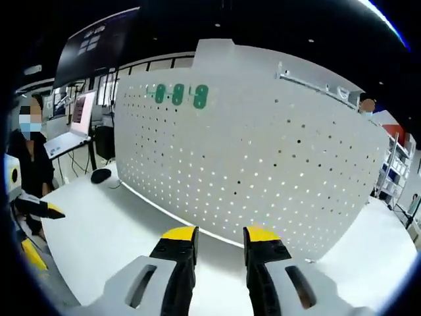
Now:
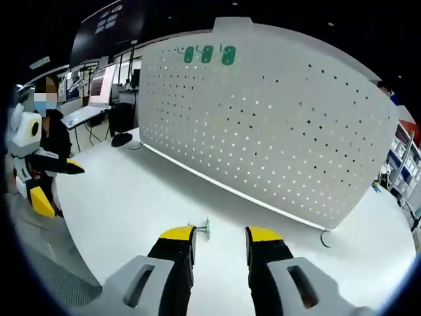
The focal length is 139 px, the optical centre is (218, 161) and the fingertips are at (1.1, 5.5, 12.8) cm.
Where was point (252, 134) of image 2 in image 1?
[231, 173]
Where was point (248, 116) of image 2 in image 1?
[225, 153]
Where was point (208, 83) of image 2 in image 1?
[180, 128]
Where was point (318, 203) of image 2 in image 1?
[306, 235]
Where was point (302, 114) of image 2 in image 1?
[287, 151]
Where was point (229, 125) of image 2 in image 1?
[205, 163]
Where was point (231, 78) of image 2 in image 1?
[203, 122]
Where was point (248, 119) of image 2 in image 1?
[225, 157]
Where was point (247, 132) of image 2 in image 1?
[224, 171]
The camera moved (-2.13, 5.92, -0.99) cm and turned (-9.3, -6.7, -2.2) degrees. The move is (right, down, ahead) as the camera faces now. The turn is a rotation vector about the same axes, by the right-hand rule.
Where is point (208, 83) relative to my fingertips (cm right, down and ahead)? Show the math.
Match in image 1: (180, 128)
Lens distortion: too large to triangulate
Depth ≈ 26.4 cm
Right of the camera ≈ -2.1 cm
Down from the camera ≈ -16.8 cm
From the fingertips = (right, down, depth) − fingertips = (-2.1, -16.8, 26.4) − (1.1, 5.5, 12.8) = (-3.2, -22.3, 13.6) cm
Would the fingertips close on that exact spot? no
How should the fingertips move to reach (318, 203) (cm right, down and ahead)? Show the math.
Match in image 1: (306, 235)
Lens distortion: too large to triangulate
Depth ≈ 25.5 cm
Right of the camera ≈ 23.3 cm
Down from the camera ≈ 9.8 cm
From the fingertips = (right, down, depth) − fingertips = (23.3, 9.8, 25.5) − (1.1, 5.5, 12.8) = (22.2, 4.3, 12.7) cm
Would the fingertips close on that exact spot? no
